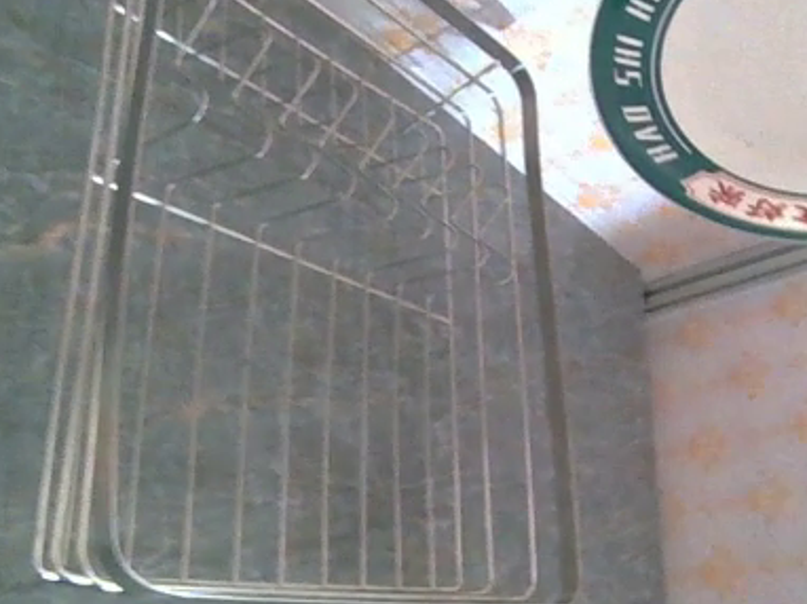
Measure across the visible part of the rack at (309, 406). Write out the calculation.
True size ≈ 30.3 cm
Edge pixels: (81, 211), (545, 229)
Size in the image = √((545 − 81)² + (229 − 211)²) = 464 px
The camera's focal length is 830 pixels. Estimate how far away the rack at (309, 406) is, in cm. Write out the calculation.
Distance = focal length × true size ÷ size in the image = 830 × 30.3 ÷ 464 = 54.2 cm
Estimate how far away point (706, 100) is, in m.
0.323
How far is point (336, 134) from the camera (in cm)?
59.7
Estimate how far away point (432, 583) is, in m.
0.566
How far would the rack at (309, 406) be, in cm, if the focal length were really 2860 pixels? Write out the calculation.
Distance = focal length × true size ÷ size in the image = 2860 × 30.3 ÷ 464 = 186.8 cm
